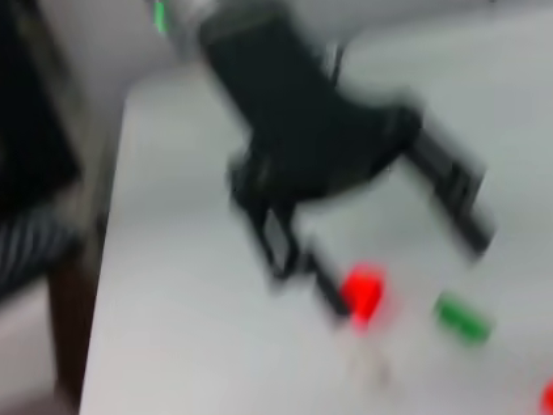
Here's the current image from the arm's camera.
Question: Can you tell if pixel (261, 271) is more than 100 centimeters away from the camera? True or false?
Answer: False

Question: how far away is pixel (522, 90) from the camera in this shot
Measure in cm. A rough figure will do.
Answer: 61

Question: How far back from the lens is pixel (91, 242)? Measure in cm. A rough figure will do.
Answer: 89

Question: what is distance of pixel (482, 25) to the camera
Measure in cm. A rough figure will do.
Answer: 70

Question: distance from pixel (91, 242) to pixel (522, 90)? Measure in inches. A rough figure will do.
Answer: 20

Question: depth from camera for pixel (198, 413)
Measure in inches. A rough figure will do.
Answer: 18

